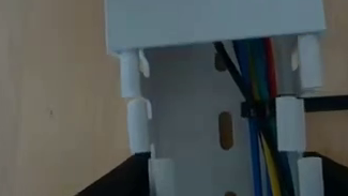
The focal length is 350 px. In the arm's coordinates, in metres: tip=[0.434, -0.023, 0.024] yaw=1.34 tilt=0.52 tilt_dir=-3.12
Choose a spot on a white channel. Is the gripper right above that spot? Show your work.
White channel: at (191, 145)
Going straight down, the gripper lands at: (231, 165)
Offset right in the picture: about -0.015 m
Offset up in the picture: about 0.008 m
Picture right, in the arm's axes = (cos(yaw), sin(yaw)) = (cos(1.34), sin(1.34)) = (0.229, 0.973)
Picture up, in the arm's axes = (-sin(yaw), cos(yaw)) = (-0.973, 0.229)
Move = offset right * picture right + offset up * picture up = -0.015 * (0.229, 0.973) + 0.008 * (-0.973, 0.229) = (-0.011, -0.013) m
Goal = tip + move = (0.434, -0.023) + (-0.011, -0.013) = (0.423, -0.036) m
Distance to move = sqrt((-0.011)^2 + (-0.013)^2) = 0.017 m
Lined up (within 0.02 m)? 0.017 < 0.02, so yes
